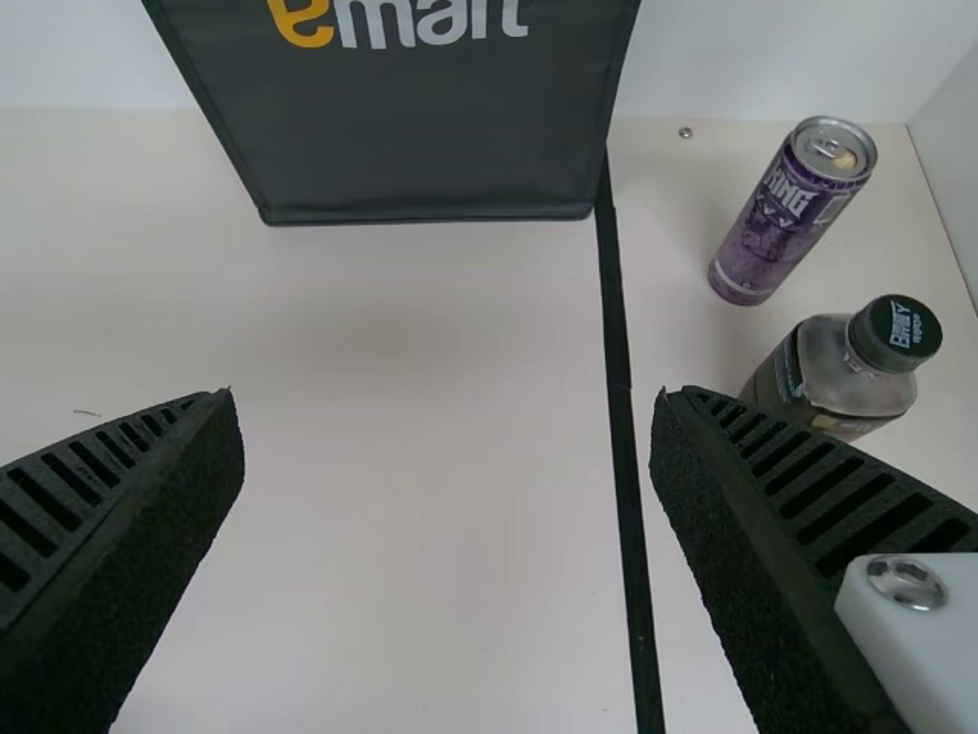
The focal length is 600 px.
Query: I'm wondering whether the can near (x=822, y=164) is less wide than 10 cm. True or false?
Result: true
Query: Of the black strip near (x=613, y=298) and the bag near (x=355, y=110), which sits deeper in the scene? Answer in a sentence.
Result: The more distant is the black strip.
